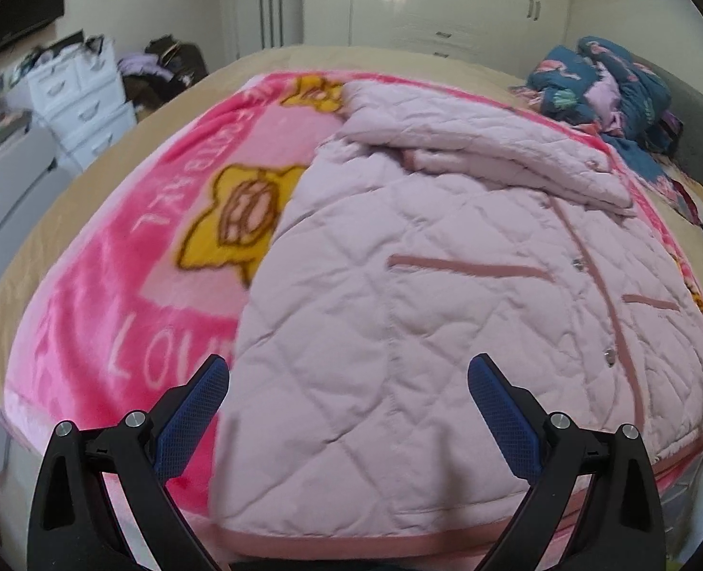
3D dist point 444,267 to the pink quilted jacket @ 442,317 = 4.3 cm.
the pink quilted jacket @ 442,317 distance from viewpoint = 17.6 cm.
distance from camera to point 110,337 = 17.0 cm.
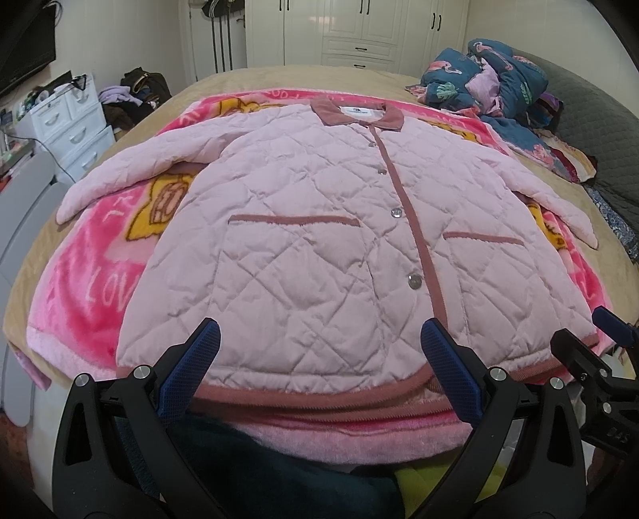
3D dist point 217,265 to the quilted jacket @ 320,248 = 10.3 cm.
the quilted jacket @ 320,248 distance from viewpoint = 24.6 cm.
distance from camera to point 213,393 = 15.7 cm.
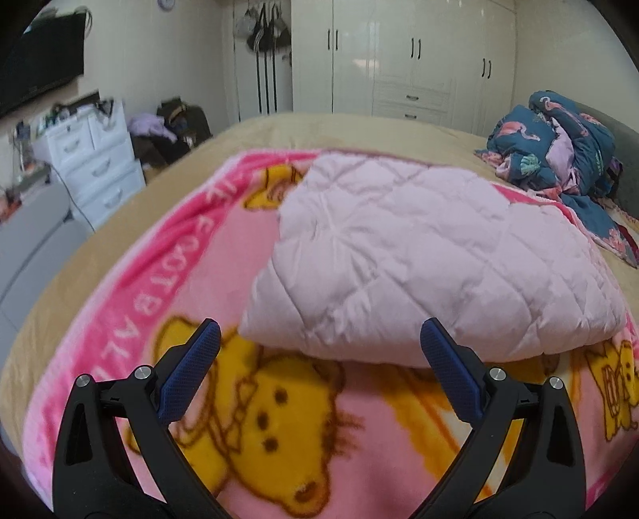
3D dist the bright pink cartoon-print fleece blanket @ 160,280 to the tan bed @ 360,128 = 107.2 cm.
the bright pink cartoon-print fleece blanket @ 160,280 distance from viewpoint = 28.6 cm.
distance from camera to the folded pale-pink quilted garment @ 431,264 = 18.6 cm.
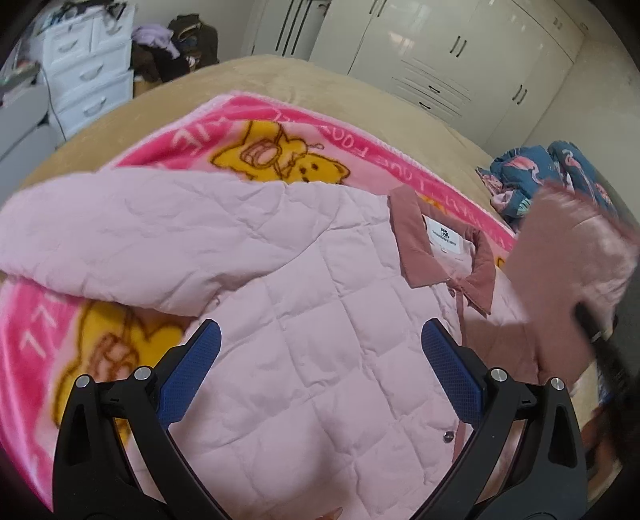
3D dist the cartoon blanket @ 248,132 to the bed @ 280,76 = 62.1 cm.
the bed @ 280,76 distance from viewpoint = 76.5 cm.
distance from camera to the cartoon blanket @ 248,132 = 37.5 cm.
